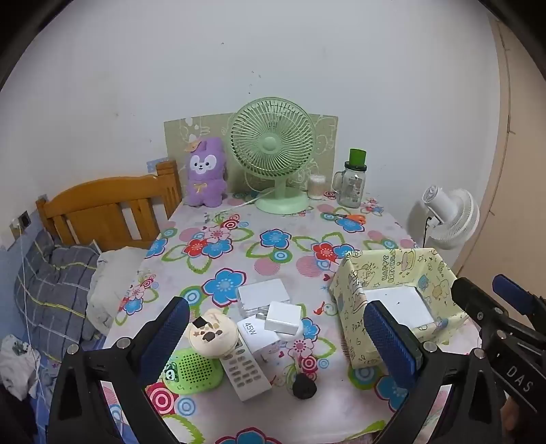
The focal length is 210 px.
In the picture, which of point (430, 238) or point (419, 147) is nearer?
point (419, 147)

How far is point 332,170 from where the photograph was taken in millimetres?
732

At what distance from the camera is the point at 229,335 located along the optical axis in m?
0.269

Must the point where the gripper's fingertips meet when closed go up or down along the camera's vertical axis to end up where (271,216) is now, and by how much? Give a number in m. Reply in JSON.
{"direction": "up", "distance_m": 0.100}

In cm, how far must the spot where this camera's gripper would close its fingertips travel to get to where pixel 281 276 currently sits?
28.0

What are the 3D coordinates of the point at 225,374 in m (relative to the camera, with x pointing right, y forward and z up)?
(-0.070, 0.243, -0.189)

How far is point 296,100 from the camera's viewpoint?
0.580m

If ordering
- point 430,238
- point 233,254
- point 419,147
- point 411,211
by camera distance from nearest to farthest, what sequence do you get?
point 233,254
point 419,147
point 430,238
point 411,211

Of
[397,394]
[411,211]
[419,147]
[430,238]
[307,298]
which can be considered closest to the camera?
[397,394]

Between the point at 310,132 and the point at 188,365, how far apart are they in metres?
0.524

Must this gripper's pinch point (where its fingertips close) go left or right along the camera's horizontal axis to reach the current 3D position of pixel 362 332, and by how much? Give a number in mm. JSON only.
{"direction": "right", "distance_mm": 106}

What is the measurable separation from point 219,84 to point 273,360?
74.0 centimetres

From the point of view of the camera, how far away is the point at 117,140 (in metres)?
0.562

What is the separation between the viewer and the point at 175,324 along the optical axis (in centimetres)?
8.6

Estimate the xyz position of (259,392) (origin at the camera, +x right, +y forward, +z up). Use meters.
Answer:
(-0.020, 0.210, -0.191)

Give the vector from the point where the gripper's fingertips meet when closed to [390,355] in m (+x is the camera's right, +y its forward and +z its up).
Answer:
(0.049, -0.062, -0.014)

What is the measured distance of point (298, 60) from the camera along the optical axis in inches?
19.42

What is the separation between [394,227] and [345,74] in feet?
1.767

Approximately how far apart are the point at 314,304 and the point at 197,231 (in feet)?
1.171

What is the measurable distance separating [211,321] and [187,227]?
0.337 meters

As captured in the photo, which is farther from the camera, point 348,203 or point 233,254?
point 348,203

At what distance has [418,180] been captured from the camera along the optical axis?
0.769m

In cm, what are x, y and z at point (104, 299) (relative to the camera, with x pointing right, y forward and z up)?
(-45.7, 40.4, -16.2)

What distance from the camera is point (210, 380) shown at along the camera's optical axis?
8.97 inches

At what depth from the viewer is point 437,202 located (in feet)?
2.117

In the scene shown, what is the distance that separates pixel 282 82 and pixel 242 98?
139mm

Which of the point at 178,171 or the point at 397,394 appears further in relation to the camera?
the point at 178,171
